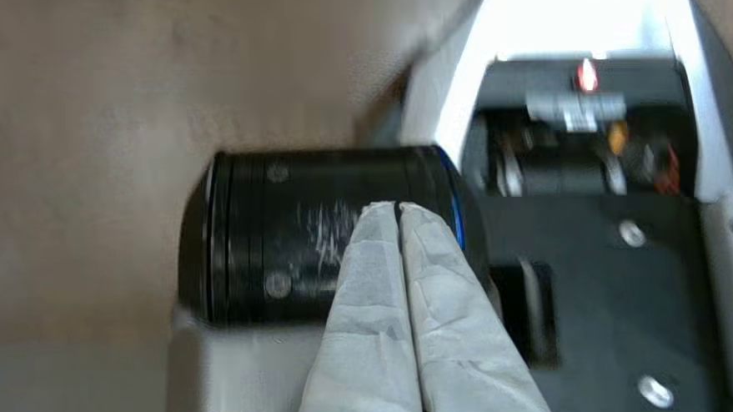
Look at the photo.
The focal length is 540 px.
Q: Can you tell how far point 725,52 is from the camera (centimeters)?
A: about 73 cm
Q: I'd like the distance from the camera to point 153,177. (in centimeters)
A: about 91 cm
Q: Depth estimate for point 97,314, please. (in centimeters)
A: about 91 cm
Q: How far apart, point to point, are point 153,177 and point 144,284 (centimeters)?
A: about 19 cm
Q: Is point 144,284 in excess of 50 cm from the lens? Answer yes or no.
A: yes
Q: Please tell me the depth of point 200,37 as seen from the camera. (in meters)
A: about 0.90 m
